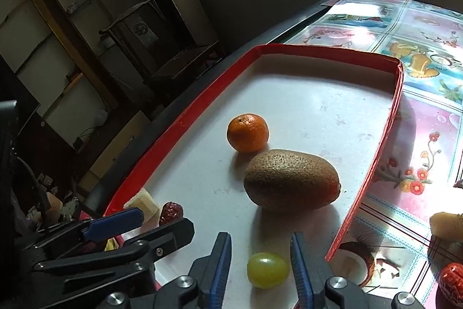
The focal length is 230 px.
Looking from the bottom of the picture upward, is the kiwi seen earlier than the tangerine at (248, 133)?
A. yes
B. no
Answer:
A
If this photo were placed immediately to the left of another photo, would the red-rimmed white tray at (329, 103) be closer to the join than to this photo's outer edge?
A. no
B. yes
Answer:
B
